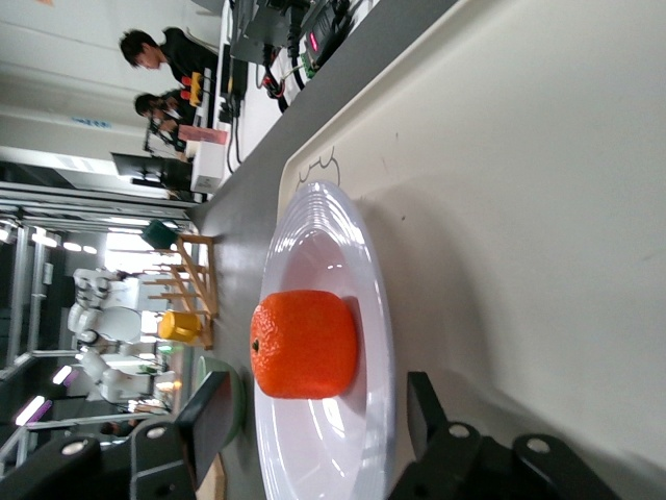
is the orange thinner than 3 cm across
nope

